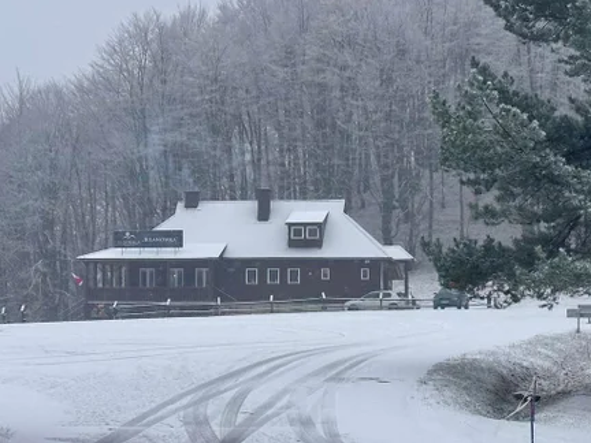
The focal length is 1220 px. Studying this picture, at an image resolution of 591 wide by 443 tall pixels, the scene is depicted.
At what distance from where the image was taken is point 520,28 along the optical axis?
3161 centimetres

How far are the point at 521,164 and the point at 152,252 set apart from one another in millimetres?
48221

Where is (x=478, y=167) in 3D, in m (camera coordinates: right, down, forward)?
(4.48, -1.32, 29.76)

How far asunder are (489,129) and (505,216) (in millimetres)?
2437

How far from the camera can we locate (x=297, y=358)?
33.0 m

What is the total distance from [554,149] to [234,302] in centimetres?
3969

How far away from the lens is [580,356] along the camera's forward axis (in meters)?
40.0

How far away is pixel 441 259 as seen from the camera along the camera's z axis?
31.4m

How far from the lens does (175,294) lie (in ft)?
247

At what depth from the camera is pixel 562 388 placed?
32863 mm

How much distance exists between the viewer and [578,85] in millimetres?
73917

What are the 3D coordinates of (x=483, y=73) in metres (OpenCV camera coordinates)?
(4.82, -3.80, 31.12)

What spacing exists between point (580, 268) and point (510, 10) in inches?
299

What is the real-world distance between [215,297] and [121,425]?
5324 cm

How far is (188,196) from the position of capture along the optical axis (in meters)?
79.5

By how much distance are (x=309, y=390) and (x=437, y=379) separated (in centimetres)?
438

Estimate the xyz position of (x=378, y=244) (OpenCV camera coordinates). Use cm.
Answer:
(525, 143, 7700)

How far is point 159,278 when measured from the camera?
75.2m
